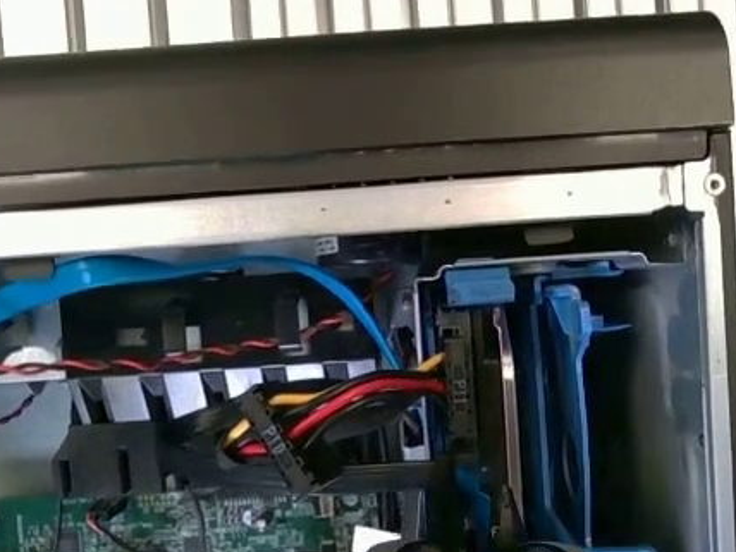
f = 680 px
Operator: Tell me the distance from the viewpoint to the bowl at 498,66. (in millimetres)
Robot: Not in view.
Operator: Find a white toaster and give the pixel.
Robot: No white toaster in view.
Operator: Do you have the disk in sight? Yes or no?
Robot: Yes.
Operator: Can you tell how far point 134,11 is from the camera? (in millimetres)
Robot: 340
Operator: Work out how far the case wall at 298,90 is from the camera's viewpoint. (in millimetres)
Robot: 157
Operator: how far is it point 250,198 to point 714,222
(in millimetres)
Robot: 107
